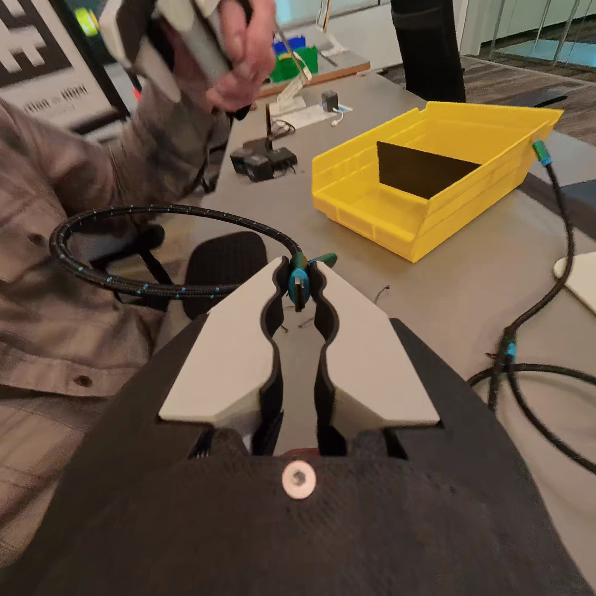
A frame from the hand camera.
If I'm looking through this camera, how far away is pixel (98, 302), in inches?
Looks like 12.2in.
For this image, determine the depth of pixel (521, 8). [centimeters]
That's 351.9cm.
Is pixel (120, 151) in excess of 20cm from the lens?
Yes.
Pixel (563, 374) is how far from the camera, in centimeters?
24.3cm, roughly.
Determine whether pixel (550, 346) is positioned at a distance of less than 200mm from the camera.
No.
